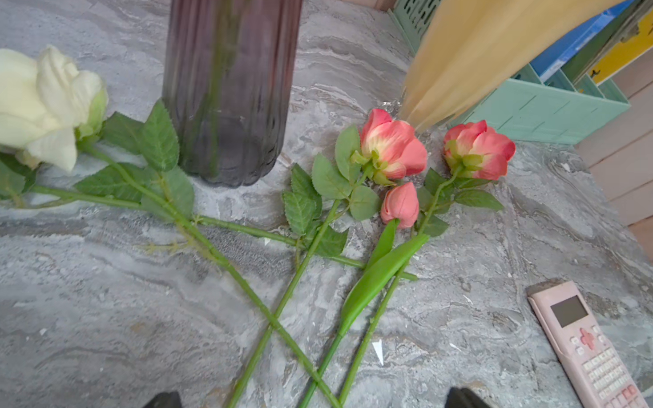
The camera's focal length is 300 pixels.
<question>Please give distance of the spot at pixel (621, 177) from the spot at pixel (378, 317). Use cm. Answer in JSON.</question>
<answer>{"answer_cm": 58.5}</answer>
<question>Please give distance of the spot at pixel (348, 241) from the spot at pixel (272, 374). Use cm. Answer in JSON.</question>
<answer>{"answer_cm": 13.1}</answer>
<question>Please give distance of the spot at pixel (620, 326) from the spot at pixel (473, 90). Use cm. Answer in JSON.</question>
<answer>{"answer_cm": 35.5}</answer>
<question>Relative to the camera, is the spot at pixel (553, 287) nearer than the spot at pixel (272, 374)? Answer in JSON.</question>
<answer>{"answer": false}</answer>
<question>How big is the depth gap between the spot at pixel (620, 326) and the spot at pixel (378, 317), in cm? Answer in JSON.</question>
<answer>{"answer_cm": 13.2}</answer>
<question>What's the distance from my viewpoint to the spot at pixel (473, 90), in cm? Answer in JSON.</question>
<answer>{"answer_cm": 29.2}</answer>
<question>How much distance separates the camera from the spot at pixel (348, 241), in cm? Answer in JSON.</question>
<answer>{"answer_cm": 29.1}</answer>
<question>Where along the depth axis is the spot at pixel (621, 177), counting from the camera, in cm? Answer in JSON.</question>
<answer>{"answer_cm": 56.3}</answer>
